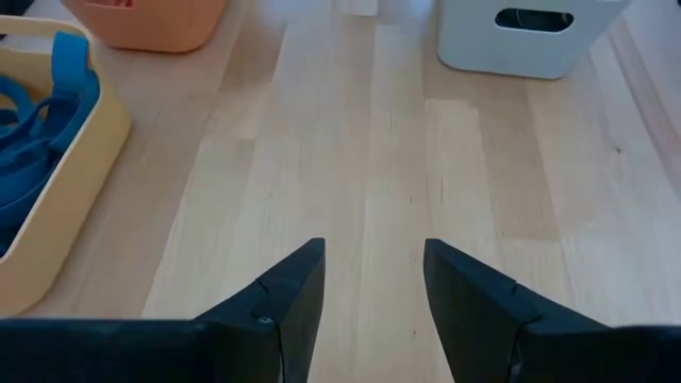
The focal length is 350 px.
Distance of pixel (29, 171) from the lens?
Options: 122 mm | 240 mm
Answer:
240 mm
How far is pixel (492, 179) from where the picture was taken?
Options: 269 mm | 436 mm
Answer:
269 mm
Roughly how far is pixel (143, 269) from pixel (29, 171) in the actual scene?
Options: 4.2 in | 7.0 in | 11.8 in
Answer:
4.2 in
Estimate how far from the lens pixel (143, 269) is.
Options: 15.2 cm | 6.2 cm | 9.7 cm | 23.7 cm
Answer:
23.7 cm
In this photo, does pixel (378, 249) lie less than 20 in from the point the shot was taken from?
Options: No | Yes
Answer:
Yes
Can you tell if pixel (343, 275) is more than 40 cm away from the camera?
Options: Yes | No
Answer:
No
